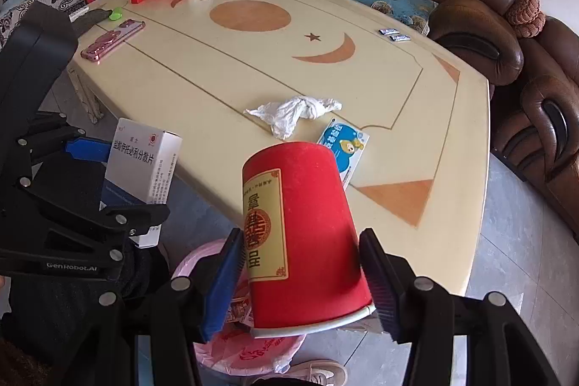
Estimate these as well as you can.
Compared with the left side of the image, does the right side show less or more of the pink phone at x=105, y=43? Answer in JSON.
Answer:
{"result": "less"}
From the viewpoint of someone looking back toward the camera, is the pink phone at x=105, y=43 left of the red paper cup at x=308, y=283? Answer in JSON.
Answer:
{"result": "no"}
